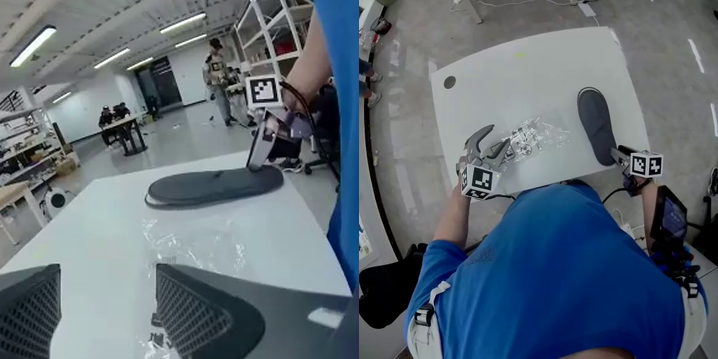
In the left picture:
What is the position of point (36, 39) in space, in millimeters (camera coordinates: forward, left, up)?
(1809, 1930, 2203)

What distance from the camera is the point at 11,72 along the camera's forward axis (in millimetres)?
2778

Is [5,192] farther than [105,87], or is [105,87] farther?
[105,87]

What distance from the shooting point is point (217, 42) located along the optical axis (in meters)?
3.485

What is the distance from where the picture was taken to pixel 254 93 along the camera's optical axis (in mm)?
369

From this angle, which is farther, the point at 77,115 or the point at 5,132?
the point at 77,115

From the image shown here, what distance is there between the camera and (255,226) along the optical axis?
31.5 centimetres

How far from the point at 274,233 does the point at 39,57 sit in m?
4.112

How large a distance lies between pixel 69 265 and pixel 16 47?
162.85 inches

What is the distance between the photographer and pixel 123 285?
0.245 m

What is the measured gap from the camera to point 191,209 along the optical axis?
39.3 centimetres

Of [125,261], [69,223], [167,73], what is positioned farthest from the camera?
[167,73]

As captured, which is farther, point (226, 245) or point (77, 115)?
point (77, 115)

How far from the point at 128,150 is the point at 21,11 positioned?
3.416 m

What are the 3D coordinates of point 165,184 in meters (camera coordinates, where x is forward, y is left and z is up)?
(0.460, 0.034, -0.010)

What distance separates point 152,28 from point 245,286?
6.350 meters

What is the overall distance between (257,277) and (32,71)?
5.789 metres

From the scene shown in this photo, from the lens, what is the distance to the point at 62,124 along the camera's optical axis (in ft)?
15.988

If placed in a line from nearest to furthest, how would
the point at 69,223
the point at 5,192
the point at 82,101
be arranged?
the point at 69,223 < the point at 5,192 < the point at 82,101

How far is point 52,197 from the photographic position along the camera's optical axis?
1.838 meters

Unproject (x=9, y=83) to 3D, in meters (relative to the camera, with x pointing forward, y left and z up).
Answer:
(2.963, 3.974, 2.511)

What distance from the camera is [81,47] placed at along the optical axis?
3.402 meters

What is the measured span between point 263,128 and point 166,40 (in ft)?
22.354
